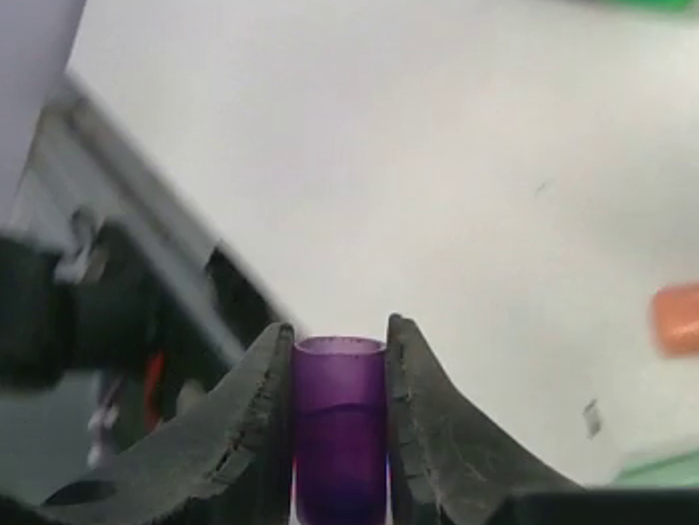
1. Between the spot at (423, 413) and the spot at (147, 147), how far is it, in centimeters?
51.3 cm.
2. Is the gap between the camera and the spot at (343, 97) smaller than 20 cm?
No.
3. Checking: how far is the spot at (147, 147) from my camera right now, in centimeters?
57.4 cm.
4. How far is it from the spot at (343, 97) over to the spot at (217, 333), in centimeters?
16.9 cm.
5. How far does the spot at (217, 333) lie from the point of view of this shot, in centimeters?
48.8 cm.
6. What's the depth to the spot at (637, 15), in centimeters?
28.8 cm.
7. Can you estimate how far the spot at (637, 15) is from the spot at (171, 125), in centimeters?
34.9 cm.
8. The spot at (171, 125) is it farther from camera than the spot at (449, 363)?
Yes.
